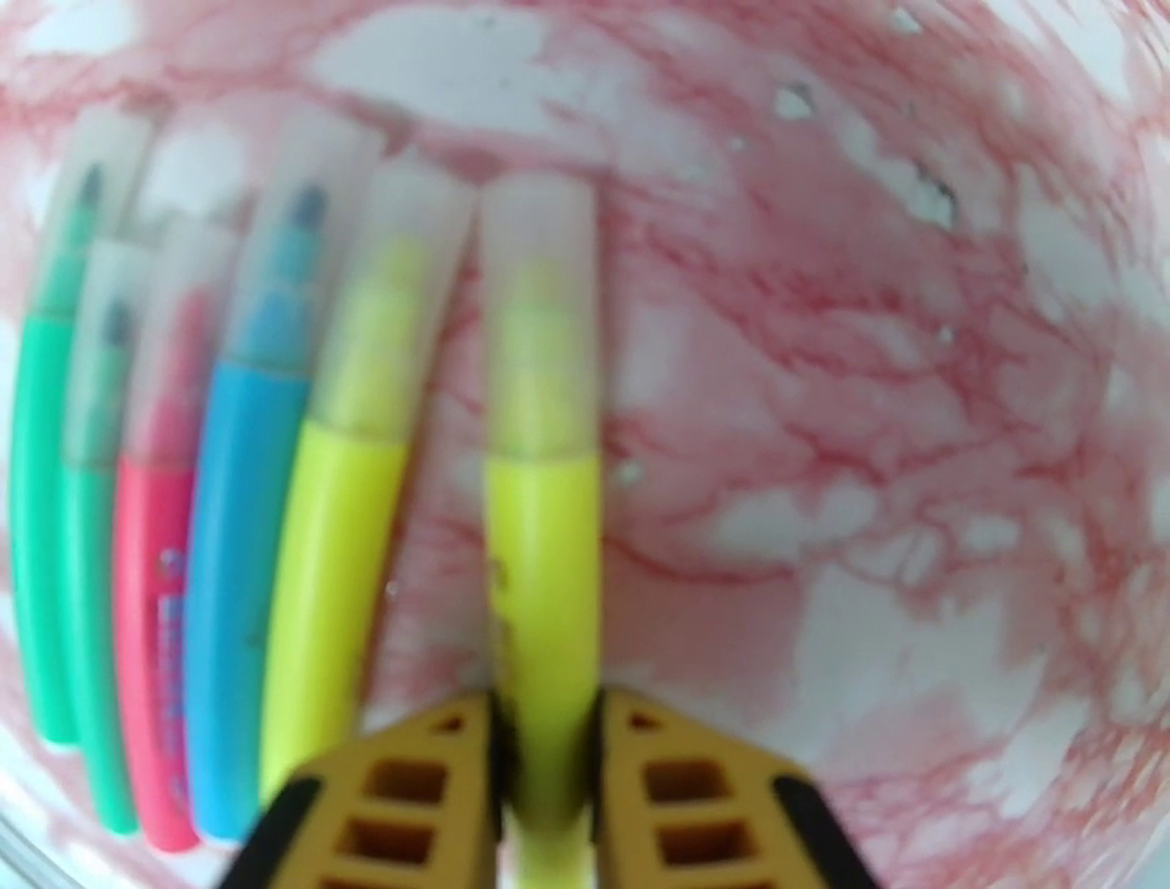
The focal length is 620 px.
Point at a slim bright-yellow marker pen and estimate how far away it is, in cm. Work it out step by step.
Position in the image: (538, 220)
Edges: (487, 531), (600, 529)
Size in pixels = sqrt((600 - 487)^2 + (531 - 529)^2) = 113 px
True size: about 1.5 cm
Distance = focal length * true size / size in pixels = 620 * 1.5 / 113 = 8.2 cm
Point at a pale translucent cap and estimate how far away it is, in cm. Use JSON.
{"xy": [416, 220], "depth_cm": 8.0}
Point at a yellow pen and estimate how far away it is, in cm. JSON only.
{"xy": [404, 260], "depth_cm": 7.9}
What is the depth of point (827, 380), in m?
0.088
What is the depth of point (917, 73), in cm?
8.1
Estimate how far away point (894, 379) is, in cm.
8.8
